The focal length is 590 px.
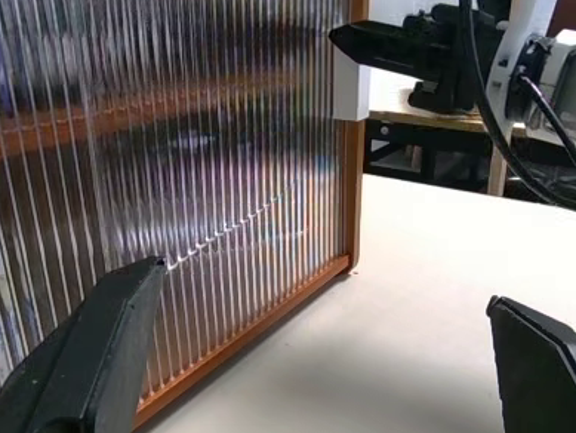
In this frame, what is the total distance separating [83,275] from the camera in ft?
0.87

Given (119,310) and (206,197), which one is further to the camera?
(206,197)

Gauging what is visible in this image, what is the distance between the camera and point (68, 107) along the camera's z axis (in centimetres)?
24.5

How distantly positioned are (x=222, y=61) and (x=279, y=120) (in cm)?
6.0

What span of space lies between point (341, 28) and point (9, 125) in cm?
21.4

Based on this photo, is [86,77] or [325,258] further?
[325,258]

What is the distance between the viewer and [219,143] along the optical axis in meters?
0.32

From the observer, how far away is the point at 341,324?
16.80 inches

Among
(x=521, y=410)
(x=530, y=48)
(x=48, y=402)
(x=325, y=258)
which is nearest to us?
(x=48, y=402)

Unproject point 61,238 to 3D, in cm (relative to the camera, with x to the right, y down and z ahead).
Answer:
(-9.8, 0.9, 25.2)

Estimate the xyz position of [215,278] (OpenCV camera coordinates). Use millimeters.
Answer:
(-42, 36, 340)

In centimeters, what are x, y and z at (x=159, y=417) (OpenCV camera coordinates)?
(-7.5, 11.8, 33.5)

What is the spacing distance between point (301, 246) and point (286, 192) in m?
0.05

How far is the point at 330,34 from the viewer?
0.37m

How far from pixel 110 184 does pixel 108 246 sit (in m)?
0.03

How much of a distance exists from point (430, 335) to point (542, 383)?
0.33 metres

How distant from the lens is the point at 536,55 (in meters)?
0.31

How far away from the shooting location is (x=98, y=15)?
248 millimetres

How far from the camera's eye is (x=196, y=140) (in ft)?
1.00

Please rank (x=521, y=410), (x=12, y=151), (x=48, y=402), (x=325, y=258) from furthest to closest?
(x=325, y=258)
(x=12, y=151)
(x=521, y=410)
(x=48, y=402)

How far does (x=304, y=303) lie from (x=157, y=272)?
36.1 cm

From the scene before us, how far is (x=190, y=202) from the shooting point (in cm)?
31.0

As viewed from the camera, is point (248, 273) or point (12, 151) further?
point (248, 273)
